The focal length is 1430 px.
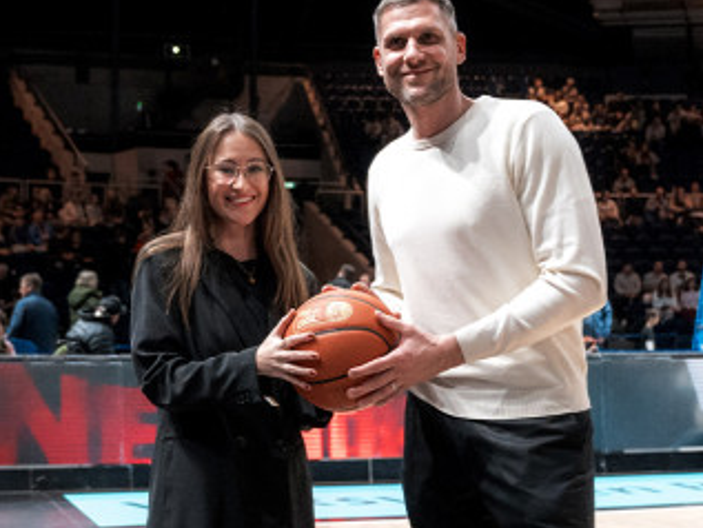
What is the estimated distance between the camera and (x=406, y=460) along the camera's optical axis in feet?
10.6

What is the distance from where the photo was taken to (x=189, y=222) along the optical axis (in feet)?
10.6

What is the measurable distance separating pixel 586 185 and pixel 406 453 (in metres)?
0.76

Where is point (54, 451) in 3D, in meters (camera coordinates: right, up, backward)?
(-2.24, -1.41, -10.68)

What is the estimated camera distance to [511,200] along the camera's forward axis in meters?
2.98

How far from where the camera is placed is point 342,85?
1168 inches

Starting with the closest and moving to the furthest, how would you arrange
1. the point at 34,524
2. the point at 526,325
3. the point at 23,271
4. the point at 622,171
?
the point at 526,325, the point at 34,524, the point at 23,271, the point at 622,171

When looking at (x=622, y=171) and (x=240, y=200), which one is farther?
(x=622, y=171)

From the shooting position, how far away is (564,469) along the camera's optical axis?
2.91 meters

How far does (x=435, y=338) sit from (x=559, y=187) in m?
0.40

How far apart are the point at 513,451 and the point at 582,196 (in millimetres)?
541

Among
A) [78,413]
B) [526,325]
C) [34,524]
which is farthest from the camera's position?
[78,413]

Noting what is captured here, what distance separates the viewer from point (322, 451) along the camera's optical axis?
448 inches

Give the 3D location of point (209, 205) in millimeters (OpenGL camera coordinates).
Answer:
(-321, 131, -3252)

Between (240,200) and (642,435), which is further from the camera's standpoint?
(642,435)

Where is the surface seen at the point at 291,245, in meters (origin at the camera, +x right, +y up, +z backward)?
(-0.14, 0.04, -3.33)

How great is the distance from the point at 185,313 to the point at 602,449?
9.09 metres

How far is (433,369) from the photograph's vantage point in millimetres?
2839

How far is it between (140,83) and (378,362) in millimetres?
28627

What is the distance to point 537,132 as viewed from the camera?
9.68ft

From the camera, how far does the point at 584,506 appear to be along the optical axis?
293cm

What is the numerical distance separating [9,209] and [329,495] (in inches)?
472
